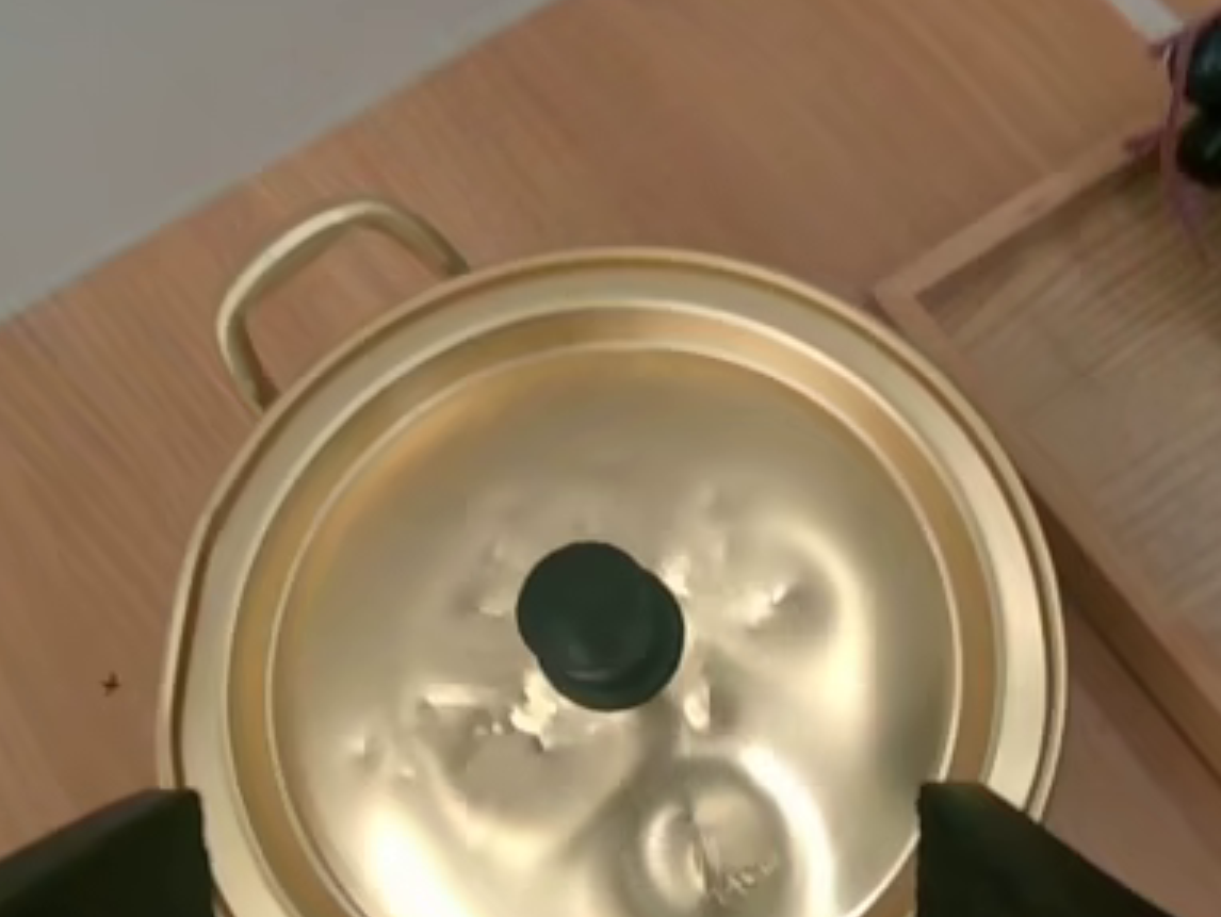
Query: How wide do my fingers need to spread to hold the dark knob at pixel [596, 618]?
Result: Approximately 2.5cm
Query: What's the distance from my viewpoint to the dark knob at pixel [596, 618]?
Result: Approximately 20.9cm
